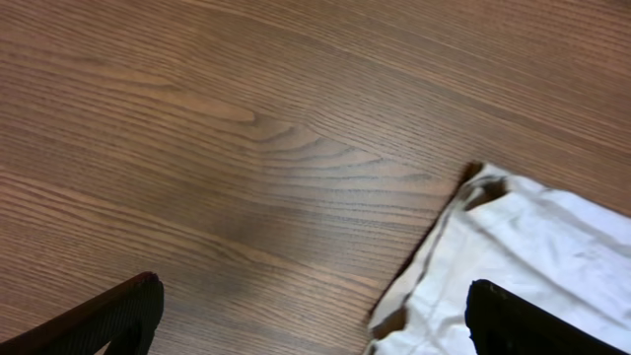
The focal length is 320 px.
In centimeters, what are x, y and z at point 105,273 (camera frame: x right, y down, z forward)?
(-19.5, 8.8, 29.3)

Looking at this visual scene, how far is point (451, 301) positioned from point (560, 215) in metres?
0.152

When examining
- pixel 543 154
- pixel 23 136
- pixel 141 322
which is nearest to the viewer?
pixel 141 322

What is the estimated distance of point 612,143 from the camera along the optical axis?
0.349 meters

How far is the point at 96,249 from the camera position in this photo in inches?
11.53

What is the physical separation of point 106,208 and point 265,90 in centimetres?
18.5

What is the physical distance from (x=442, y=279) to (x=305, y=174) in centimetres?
17.6

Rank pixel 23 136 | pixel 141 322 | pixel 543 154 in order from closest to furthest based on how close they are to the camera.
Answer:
pixel 141 322 → pixel 23 136 → pixel 543 154

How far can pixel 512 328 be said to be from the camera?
0.245ft

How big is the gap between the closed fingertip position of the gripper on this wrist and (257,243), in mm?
222

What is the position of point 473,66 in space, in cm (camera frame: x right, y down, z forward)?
(16.5, -11.8, 33.4)

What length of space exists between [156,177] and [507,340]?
30.0 centimetres

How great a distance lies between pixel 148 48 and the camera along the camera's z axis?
0.302 meters

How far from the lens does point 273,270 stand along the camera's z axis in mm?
309

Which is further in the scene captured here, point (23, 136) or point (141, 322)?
point (23, 136)

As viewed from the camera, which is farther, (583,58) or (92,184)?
(583,58)

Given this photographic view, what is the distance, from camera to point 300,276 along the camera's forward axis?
311 mm

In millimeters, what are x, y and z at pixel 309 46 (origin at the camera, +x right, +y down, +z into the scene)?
(-8, -131, 317)

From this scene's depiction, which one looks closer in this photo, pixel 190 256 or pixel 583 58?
pixel 190 256

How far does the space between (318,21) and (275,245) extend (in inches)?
8.87

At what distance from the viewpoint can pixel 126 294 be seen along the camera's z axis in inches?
3.08

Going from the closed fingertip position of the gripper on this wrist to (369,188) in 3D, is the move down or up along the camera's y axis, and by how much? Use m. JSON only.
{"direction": "up", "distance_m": 0.023}

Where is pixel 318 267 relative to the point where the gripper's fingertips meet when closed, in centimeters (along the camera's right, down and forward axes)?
(0.3, 5.3, 21.8)

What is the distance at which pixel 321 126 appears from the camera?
1.039 ft

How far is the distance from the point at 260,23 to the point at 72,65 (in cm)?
17.9

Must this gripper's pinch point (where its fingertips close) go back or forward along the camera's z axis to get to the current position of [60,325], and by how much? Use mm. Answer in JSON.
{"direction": "back", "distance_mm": 34}

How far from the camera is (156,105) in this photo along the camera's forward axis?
0.301 m
